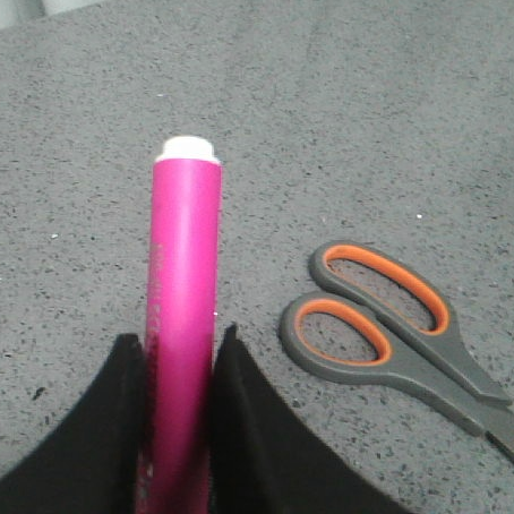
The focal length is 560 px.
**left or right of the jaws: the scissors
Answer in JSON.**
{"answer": "right"}

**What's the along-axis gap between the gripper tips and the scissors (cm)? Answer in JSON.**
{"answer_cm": 11.2}

